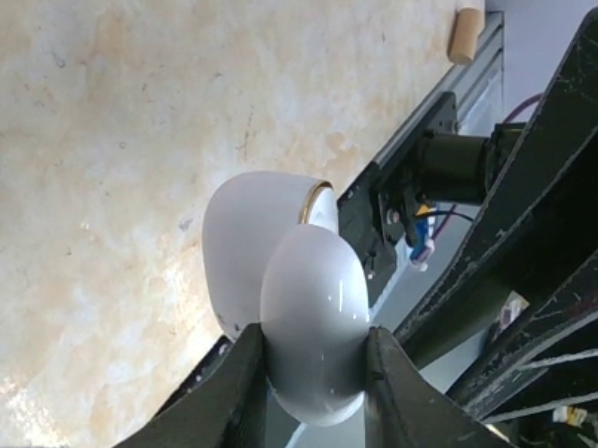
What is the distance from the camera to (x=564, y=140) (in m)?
0.170

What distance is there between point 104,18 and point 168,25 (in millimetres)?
39

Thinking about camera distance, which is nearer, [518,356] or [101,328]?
[518,356]

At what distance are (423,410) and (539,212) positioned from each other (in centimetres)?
9.8

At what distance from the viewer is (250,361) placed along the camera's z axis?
0.391 ft

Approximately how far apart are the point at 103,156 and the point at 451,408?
0.220 m

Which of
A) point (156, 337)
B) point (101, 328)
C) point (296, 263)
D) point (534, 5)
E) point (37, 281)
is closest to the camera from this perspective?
point (296, 263)

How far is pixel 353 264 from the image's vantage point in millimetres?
131

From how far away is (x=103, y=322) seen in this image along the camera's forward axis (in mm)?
290

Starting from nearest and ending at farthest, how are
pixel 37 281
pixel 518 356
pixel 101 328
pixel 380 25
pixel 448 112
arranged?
pixel 518 356, pixel 37 281, pixel 101 328, pixel 380 25, pixel 448 112

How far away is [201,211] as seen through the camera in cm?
34.1

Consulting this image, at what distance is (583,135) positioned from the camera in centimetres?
16.7

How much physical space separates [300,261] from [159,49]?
0.664 ft

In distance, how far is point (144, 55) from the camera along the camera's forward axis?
29.2 cm

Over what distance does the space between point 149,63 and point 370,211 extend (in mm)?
272

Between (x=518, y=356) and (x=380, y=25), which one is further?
(x=380, y=25)

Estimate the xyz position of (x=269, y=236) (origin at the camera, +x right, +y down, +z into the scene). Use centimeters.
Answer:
(-0.7, 0.3, 14.3)

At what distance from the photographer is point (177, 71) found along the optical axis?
1.022 feet

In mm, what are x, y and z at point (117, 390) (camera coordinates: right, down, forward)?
(-86, 80, 303)

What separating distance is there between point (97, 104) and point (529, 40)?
67.2 centimetres

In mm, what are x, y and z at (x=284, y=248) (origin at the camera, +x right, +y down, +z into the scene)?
(-3, 5, 131)

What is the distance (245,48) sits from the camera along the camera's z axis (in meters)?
0.357

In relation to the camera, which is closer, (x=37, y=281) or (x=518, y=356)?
(x=518, y=356)
